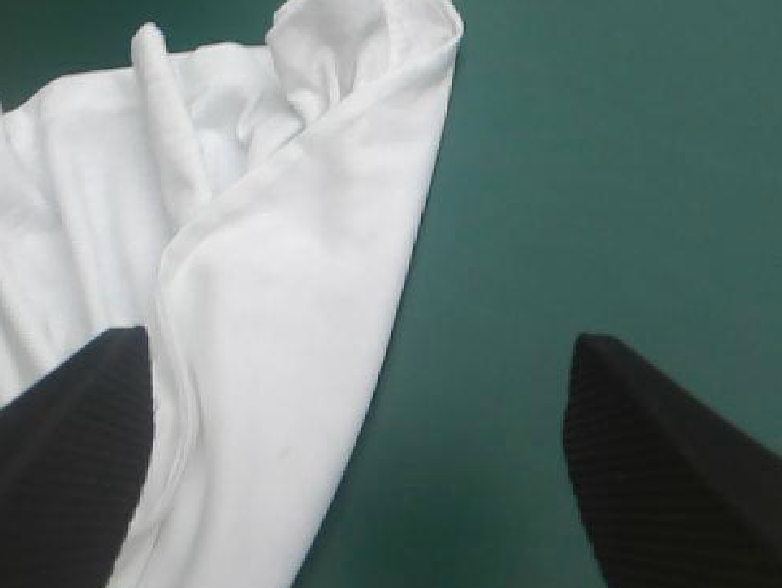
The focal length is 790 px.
Looking down the gripper's axis, how far ahead of the tips is the T-shirt at [275, 234], in m? A rough figure will do. Return JSON.
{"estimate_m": 0.17}

Is the T-shirt at [275, 234] leftward or rightward of the gripper? Return JSON.
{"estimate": "left"}

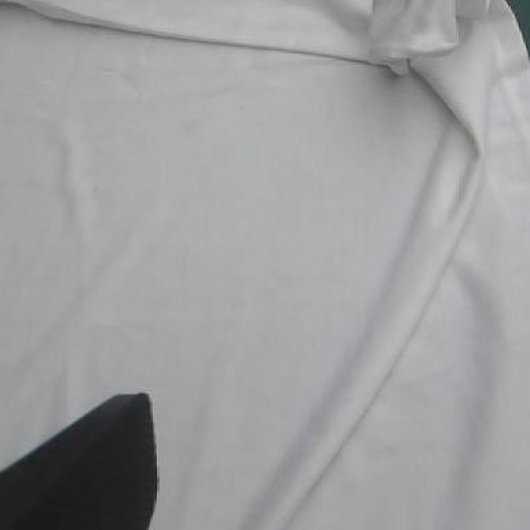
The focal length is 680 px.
Looking down the gripper's axis, how far ahead of the tips is the bunched sleeve at [421, 10], in m? A rough figure will do. Return JSON.
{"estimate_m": 0.30}

Is the bunched sleeve at [421, 10] leftward or rightward of the gripper? Return JSON.
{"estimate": "right"}

